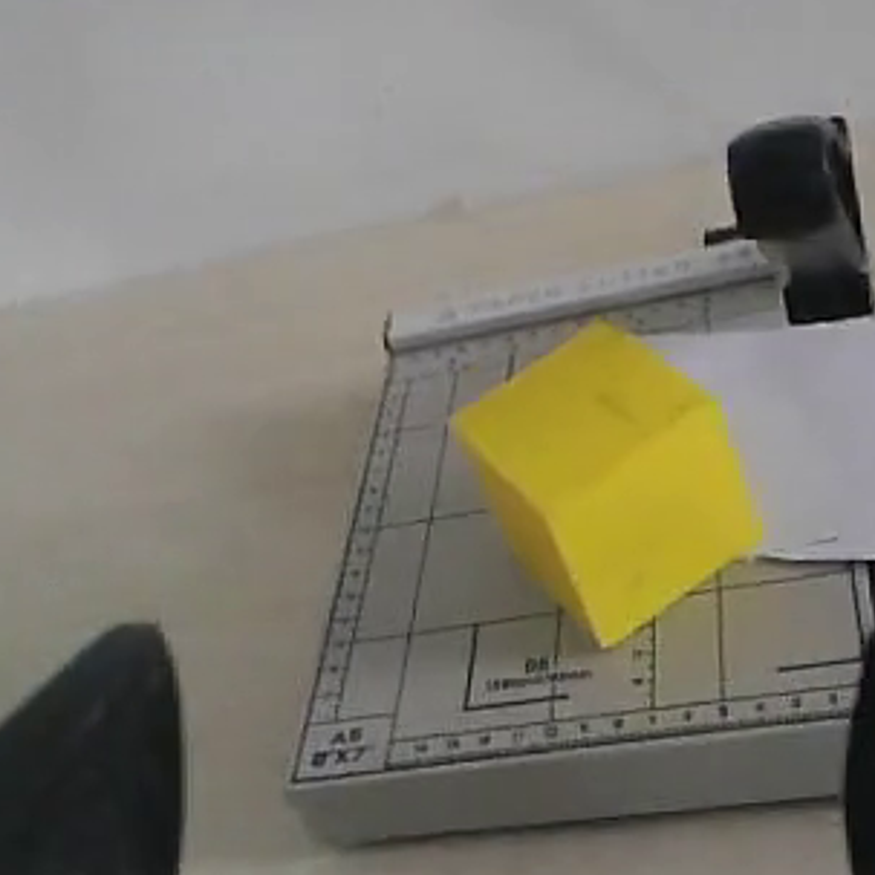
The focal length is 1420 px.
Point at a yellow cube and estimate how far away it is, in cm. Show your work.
Location: (604, 457)
Edges: (539, 361), (688, 588)
Size in pixels = √((688 - 539)² + (588 - 361)²) = 272 px
True size ≈ 8.2 cm
Depth = focal length × true size / size in pixels = 1420 × 8.2 / 272 = 42.8 cm
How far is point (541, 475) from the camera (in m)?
0.404
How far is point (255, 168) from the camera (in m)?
0.729
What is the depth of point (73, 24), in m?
0.686
